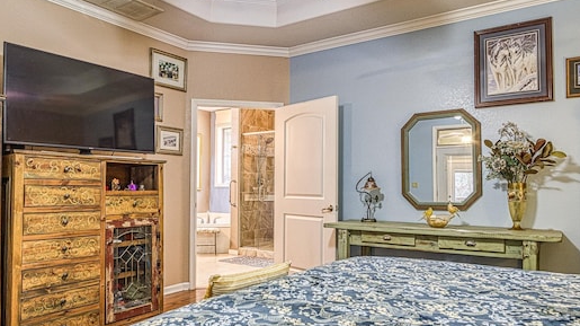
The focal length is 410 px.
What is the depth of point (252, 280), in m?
1.64
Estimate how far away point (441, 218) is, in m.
3.49
